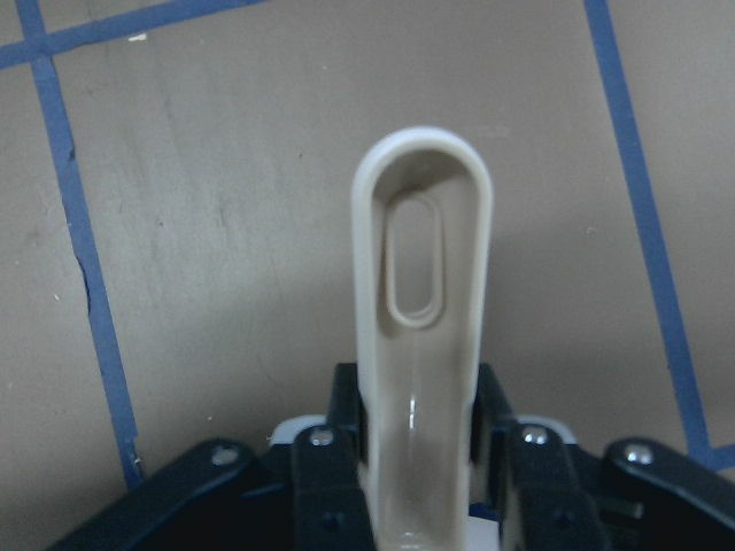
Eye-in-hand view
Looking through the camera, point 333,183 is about 0.232 m away.
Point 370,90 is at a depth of 0.234 m.
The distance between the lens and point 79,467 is 0.229 m.
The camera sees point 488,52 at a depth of 0.234 m.
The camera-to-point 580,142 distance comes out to 0.231 m.
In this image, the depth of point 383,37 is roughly 0.235 m.
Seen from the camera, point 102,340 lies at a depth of 0.232 m.
